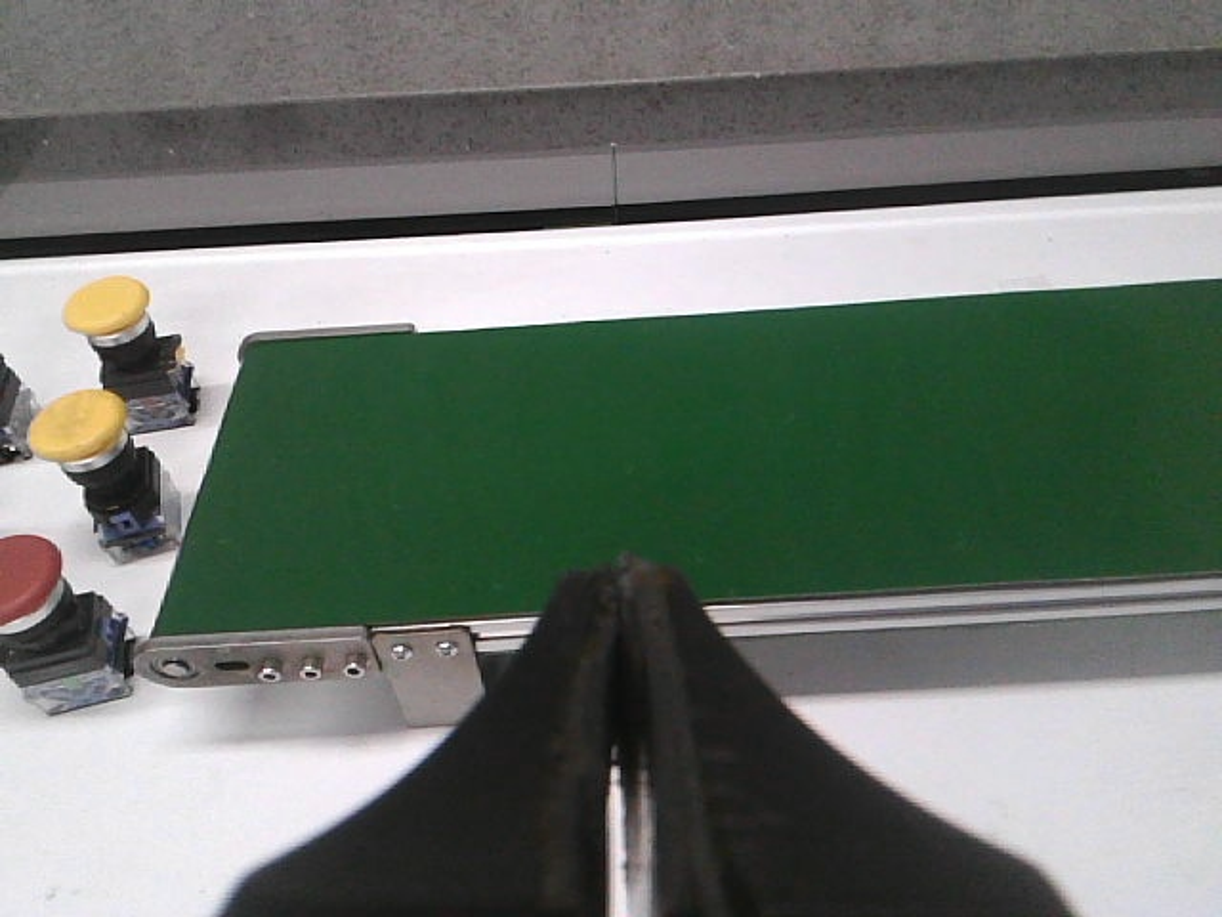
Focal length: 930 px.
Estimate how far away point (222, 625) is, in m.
0.324
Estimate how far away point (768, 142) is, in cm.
55.0
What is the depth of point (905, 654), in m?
0.380
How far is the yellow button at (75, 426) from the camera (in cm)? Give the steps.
True size: about 3.6 cm
Edges: (31, 426), (123, 426)
Size in pixels = 123 - 31 = 92 px
Depth = focal length * true size / size in pixels = 930 * 3.6 / 92 = 36.4 cm
